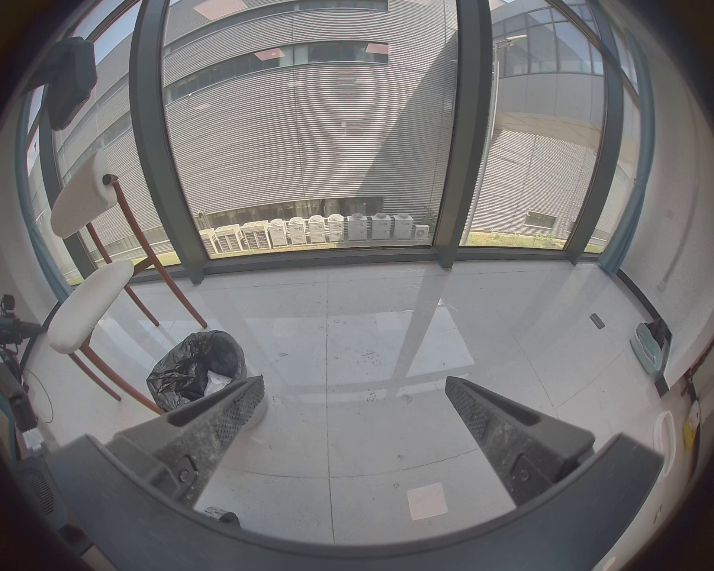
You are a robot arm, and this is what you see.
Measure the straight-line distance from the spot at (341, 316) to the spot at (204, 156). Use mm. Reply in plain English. The distance of the spot at (341, 316) from the spot at (204, 156) is about 989 millimetres.
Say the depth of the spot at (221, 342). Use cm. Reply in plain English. The estimated depth of the spot at (221, 342) from the camera is 42.8 centimetres.
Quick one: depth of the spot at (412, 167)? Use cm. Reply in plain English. Along the camera's viewing axis, the spot at (412, 167) is 82.5 centimetres out.
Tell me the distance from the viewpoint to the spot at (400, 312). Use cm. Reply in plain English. From the lens, the spot at (400, 312) is about 79.2 centimetres away.
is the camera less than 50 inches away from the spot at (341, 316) Yes.
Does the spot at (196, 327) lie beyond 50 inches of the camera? No.
